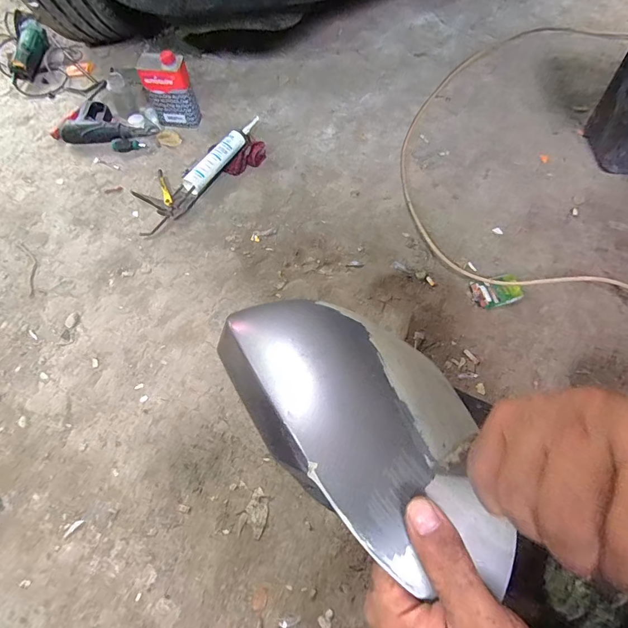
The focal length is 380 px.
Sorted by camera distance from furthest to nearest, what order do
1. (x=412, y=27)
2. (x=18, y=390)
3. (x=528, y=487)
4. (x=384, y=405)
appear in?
(x=412, y=27)
(x=18, y=390)
(x=384, y=405)
(x=528, y=487)

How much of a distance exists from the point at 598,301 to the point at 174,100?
45.10 inches

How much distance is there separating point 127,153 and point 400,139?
0.758m

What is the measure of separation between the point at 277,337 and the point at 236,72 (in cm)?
120.0

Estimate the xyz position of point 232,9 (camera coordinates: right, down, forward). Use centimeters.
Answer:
(-20.0, -74.9, 93.8)

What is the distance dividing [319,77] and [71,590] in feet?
4.555

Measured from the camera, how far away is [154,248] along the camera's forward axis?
911 mm

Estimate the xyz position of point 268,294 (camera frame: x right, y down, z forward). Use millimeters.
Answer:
(-102, -43, 855)

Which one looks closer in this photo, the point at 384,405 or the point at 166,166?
the point at 384,405

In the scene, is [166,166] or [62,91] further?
[62,91]

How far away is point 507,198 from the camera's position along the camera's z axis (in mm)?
971

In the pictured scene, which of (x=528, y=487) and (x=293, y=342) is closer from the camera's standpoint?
(x=528, y=487)

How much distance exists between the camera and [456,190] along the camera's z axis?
0.987 meters

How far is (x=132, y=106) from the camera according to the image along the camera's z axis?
1104 mm

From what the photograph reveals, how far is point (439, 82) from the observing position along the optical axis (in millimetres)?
1152

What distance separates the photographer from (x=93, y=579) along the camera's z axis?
65.2cm

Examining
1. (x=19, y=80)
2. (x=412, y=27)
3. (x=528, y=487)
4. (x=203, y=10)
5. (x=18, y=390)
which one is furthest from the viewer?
(x=412, y=27)

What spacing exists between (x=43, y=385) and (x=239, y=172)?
0.676 metres

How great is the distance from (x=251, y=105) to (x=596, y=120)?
3.122 feet

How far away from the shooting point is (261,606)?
633mm

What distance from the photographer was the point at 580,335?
792 millimetres

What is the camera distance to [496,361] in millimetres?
786

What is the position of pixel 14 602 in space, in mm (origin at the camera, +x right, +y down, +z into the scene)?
(-501, 484, 638)
